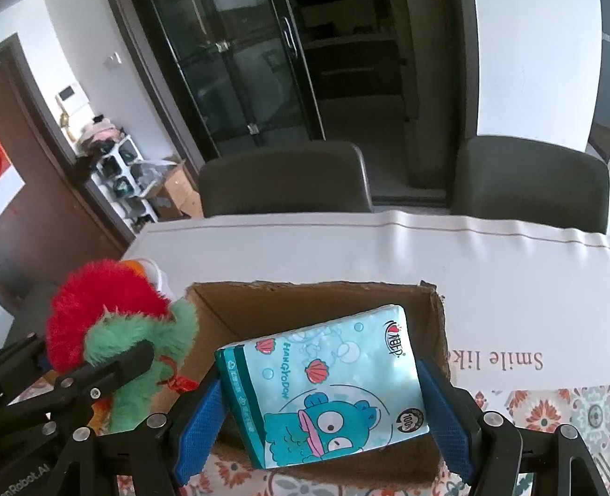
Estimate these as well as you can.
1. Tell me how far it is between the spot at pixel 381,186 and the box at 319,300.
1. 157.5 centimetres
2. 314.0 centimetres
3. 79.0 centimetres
1
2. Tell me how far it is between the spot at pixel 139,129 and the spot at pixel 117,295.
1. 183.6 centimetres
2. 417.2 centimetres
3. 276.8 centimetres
1
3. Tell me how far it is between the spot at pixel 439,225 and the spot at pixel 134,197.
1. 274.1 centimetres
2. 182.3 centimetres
2
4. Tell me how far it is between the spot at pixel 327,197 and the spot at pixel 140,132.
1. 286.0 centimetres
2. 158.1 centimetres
2
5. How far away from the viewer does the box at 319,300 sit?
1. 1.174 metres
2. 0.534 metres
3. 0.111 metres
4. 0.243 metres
4
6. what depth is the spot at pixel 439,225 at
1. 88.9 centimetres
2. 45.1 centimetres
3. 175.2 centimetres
2
